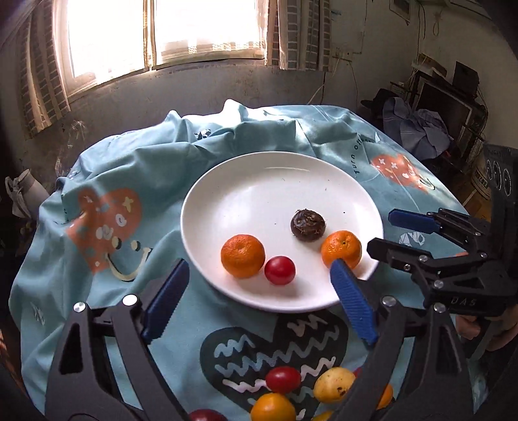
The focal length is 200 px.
Edge to edge, the small orange fruit at pixel <243, 256> spans 4 cm.
When the white plate and the small orange fruit at pixel <243, 256> are compared by distance to the camera, the closer is the small orange fruit.
Judging by eye, the cloth at pixel <117, 203> is 22 cm from the camera.
The red tomato at pixel <279, 269> appears at a camera distance of 18 cm.
